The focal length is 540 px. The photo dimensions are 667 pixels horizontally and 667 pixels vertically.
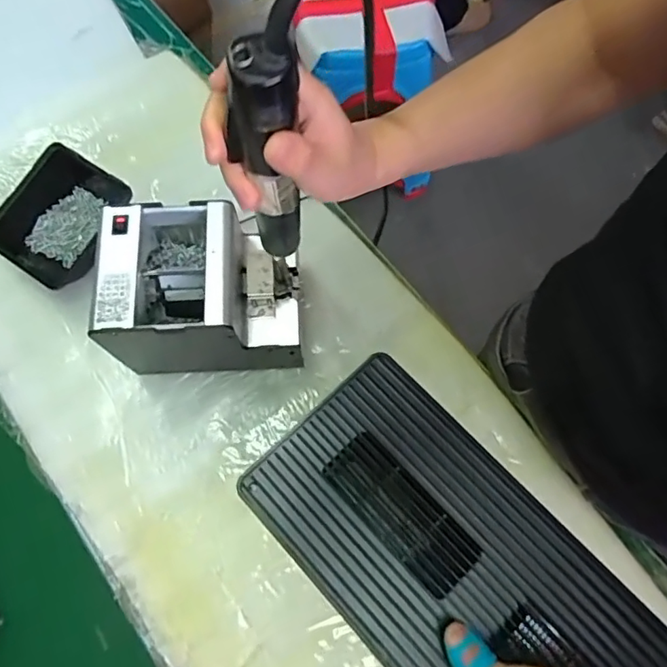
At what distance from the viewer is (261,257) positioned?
528 mm

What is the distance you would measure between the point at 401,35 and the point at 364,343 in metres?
0.830

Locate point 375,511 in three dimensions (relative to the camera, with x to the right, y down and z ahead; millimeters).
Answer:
(28, 118, 361)

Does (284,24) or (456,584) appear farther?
(456,584)

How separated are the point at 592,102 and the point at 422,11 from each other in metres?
0.909

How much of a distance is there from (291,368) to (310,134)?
0.307 meters

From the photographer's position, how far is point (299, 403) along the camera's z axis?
1.915 ft

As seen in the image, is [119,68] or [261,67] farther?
[119,68]

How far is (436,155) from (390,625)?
0.327 m

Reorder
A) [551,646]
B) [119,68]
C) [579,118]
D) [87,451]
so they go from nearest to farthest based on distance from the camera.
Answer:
1. [551,646]
2. [579,118]
3. [87,451]
4. [119,68]

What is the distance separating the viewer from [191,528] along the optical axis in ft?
1.770

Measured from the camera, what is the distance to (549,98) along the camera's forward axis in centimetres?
39.5

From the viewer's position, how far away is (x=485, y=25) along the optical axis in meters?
1.797

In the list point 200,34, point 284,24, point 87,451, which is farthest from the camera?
point 200,34

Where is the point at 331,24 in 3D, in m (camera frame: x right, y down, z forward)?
(-0.004, -0.658, 1.158)

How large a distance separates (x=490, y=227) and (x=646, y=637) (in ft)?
1.967

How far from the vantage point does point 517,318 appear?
1.748ft

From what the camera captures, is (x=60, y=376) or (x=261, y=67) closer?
(x=261, y=67)

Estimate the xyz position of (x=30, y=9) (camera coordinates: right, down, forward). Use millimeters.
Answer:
(-448, -479, 798)

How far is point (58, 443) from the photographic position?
56.4 centimetres

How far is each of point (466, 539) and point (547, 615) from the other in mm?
63

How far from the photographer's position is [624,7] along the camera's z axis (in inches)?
13.82

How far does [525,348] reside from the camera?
505 mm
